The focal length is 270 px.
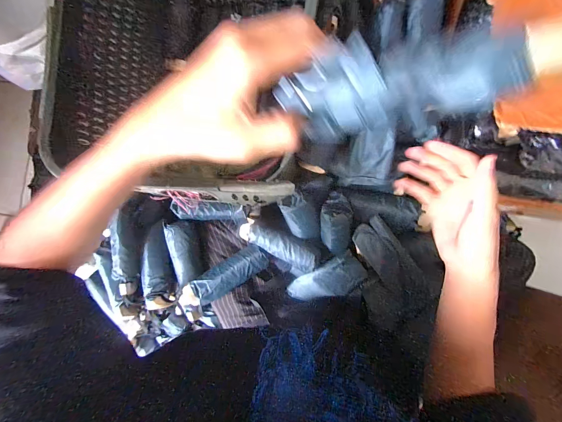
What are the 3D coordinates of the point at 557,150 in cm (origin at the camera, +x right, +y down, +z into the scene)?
(38.7, -8.5, 37.9)

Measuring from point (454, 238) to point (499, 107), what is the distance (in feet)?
0.532

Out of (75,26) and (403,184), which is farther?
(75,26)

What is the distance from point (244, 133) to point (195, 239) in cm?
44.6

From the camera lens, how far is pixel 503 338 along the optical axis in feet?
1.654

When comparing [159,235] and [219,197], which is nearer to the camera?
[219,197]

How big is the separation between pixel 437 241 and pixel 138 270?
541 mm

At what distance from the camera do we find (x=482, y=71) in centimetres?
13.3

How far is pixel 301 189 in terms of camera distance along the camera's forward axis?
1.581 ft

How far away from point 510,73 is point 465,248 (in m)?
0.208

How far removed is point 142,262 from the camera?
55.4 centimetres

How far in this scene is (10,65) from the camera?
0.514 m

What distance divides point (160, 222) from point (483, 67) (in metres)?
0.562

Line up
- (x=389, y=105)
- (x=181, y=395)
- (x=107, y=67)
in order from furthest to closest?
(x=107, y=67)
(x=181, y=395)
(x=389, y=105)

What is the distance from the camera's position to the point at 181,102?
18.6cm

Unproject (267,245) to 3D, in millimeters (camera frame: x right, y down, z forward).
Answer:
(-27, 69, 547)

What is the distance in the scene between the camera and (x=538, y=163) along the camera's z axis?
0.395 meters

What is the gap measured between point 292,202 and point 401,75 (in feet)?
1.157

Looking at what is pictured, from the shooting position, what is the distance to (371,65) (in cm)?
14.6

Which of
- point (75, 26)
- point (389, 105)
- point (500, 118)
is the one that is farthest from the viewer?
point (75, 26)

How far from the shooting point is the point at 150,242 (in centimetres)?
55.8

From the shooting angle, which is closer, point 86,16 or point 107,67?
point 86,16

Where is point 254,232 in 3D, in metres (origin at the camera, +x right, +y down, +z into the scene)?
(-0.055, 0.045, 0.558)
